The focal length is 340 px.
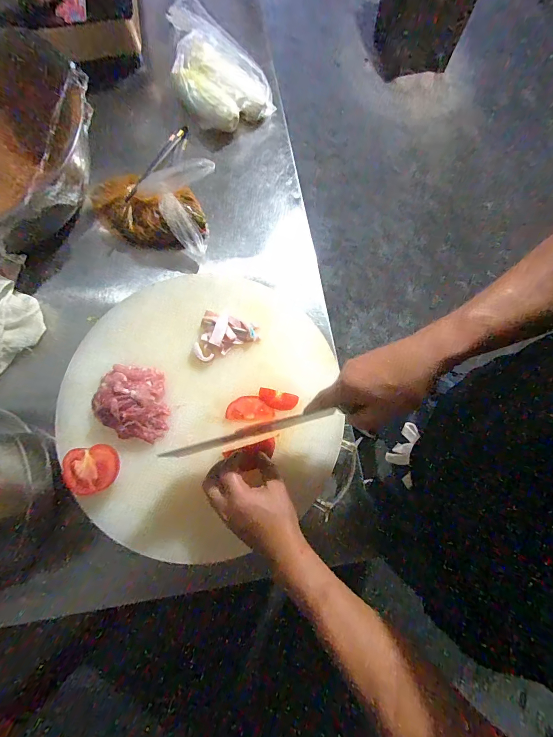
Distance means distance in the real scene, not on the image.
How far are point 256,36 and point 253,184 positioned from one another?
1.578 feet

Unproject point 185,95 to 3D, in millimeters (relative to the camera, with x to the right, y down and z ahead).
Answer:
(-172, -517, 643)

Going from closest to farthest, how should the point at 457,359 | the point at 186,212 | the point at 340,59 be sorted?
the point at 457,359, the point at 186,212, the point at 340,59

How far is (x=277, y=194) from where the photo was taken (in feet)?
2.092

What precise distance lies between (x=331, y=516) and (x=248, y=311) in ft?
1.053

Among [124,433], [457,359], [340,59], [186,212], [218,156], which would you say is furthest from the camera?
[340,59]

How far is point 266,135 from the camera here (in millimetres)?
672

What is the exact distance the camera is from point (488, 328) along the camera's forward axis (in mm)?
300

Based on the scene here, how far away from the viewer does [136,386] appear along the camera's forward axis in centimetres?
46.8

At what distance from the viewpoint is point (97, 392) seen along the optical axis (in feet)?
1.558

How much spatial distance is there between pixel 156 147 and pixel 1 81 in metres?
0.289

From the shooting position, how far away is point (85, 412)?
481mm

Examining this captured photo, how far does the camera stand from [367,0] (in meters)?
1.769

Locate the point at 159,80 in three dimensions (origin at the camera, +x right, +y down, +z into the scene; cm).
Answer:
(-25.5, -62.9, 73.9)

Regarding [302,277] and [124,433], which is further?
[302,277]

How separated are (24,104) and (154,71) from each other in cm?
27.5

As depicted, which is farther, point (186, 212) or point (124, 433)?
point (186, 212)

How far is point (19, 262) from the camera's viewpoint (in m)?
0.550

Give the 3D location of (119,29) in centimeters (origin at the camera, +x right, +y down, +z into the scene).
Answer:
(-31.5, -68.3, 68.2)

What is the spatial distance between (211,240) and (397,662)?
61.0 cm

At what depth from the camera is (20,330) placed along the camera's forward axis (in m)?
0.549

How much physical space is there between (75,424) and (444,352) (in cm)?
47.6

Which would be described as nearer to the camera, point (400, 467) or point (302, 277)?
point (400, 467)
